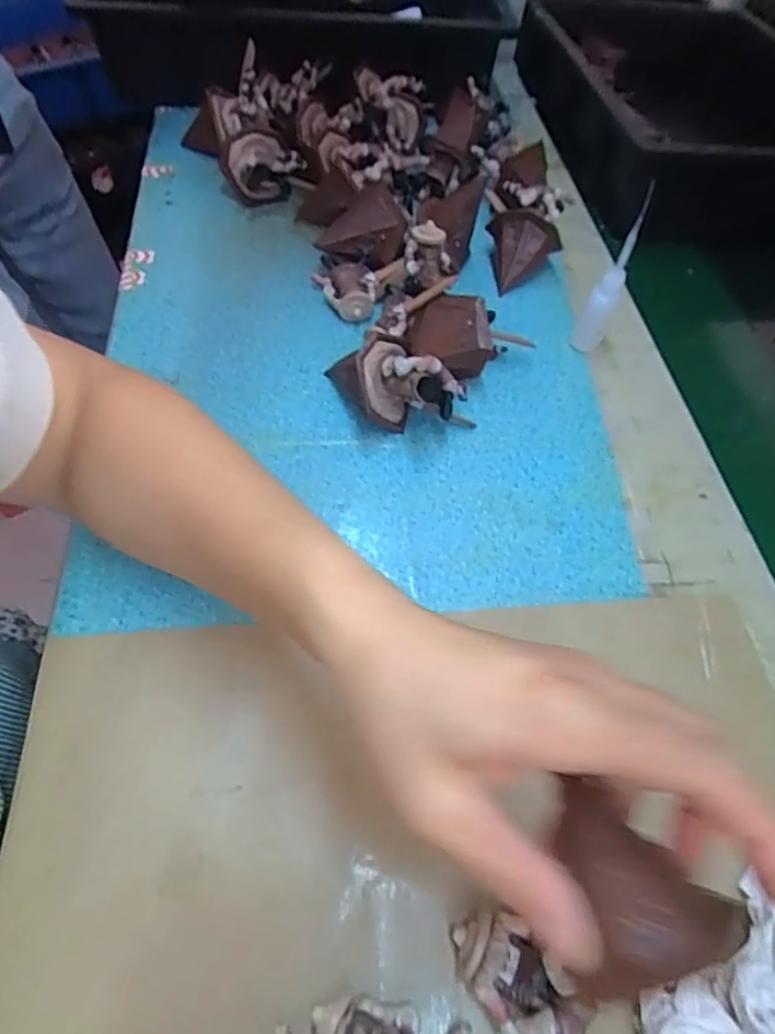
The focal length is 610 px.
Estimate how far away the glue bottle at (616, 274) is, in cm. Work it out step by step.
Edge pixels: (653, 180), (578, 351)
Physical size ~ 13.9 cm
Size in pixels = sqrt((653 - 578)**2 + (351 - 180)**2) = 187 px
Depth = focal length * physical size / size in pixels = 610 * 13.9 / 187 = 45.3 cm
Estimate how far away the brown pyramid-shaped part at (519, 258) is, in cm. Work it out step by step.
Edge pixels: (508, 209), (507, 293)
Physical size ~ 7.2 cm
Size in pixels = sqrt((508 - 507)**2 + (293 - 209)**2) = 84 px
Depth = focal length * physical size / size in pixels = 610 * 7.2 / 84 = 52.3 cm
